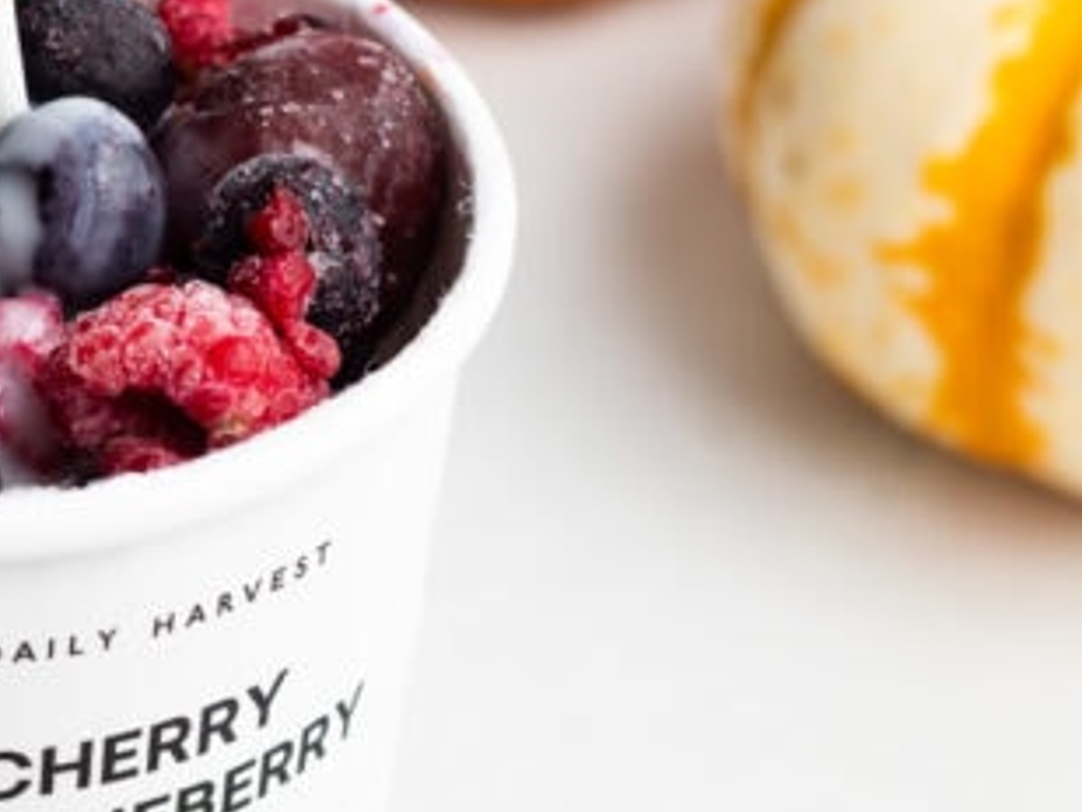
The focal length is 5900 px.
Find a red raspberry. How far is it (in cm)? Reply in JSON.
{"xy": [173, 376], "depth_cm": 40.7}
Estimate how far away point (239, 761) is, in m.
0.413
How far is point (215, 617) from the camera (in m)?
0.403
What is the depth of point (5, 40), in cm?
43.9
